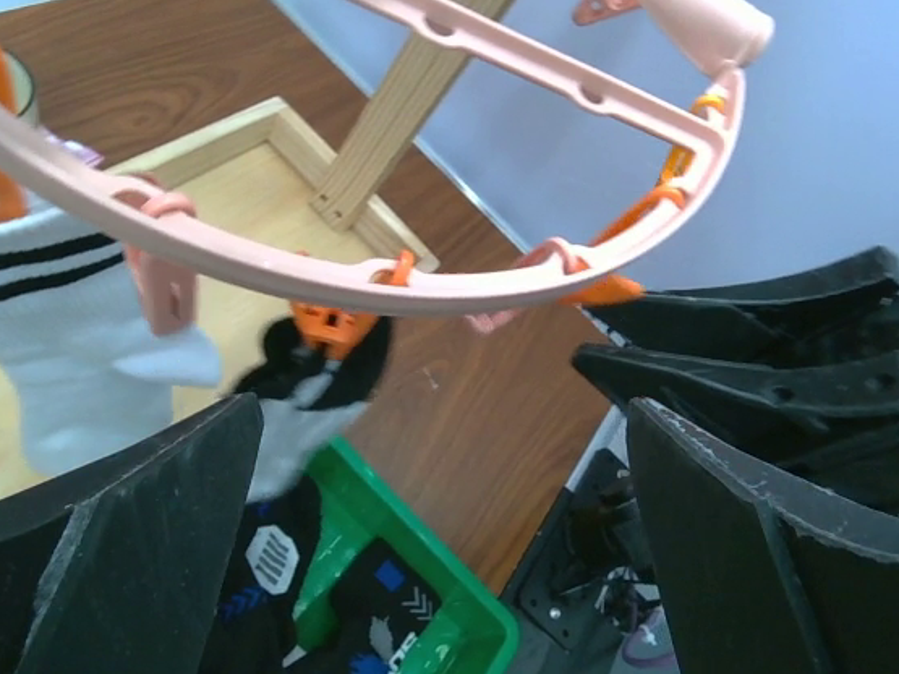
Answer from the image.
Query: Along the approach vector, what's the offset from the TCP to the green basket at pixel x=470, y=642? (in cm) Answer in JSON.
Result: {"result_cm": 5.0}
